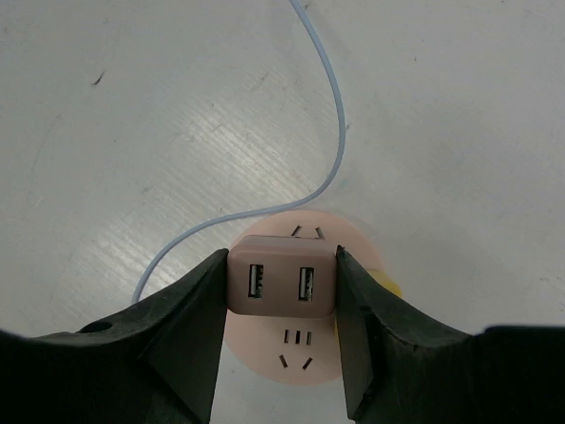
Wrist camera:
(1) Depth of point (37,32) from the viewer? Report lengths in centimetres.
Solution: 25.1
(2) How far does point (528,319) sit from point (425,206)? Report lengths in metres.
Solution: 0.100
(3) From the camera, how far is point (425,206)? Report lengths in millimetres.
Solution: 243
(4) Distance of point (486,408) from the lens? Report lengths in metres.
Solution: 0.036
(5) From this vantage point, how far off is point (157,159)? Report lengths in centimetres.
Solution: 24.6
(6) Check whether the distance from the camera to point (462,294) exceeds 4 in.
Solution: Yes
